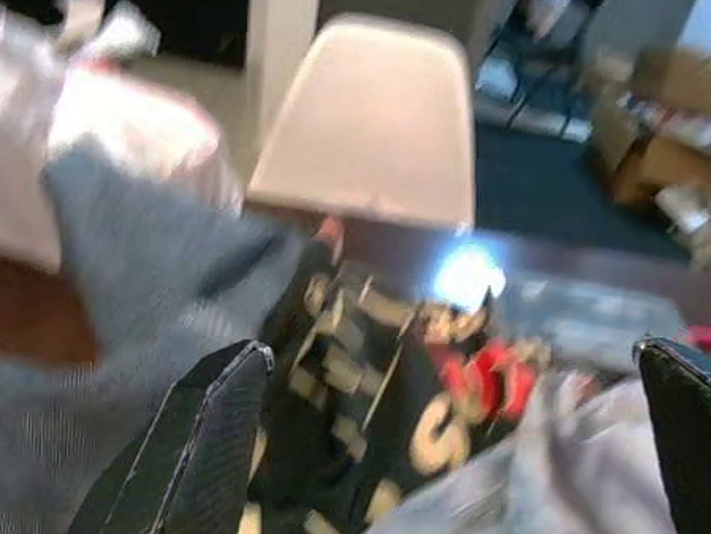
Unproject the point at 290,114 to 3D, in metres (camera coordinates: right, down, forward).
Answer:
(-0.104, -0.246, 1.060)

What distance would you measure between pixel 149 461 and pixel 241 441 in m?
0.023

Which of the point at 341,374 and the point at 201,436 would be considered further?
the point at 341,374

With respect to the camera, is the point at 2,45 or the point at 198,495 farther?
the point at 2,45

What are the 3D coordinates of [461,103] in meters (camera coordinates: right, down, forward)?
(0.170, -0.260, 1.021)

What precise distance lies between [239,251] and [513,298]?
30.6cm

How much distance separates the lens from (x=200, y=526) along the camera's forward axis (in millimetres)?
81

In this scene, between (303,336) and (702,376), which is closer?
(702,376)

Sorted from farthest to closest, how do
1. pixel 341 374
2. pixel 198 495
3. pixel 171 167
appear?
pixel 171 167, pixel 341 374, pixel 198 495

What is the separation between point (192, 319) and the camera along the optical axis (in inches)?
8.78

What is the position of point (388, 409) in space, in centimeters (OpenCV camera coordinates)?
(1.2, 5.2, 23.3)

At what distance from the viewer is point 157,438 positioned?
0.274ft

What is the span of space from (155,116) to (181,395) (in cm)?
39.4

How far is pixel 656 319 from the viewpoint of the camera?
0.478m

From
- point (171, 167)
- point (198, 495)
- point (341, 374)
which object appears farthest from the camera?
point (171, 167)

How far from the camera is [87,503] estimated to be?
0.076m

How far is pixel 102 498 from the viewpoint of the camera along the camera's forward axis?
3.00 inches

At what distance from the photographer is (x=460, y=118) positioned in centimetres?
102.1

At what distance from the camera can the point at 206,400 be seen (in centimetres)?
9.0

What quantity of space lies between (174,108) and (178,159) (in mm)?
57

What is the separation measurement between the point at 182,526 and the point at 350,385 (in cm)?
15.9

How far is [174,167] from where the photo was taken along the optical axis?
42.6 centimetres

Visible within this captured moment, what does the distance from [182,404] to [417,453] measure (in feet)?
0.492
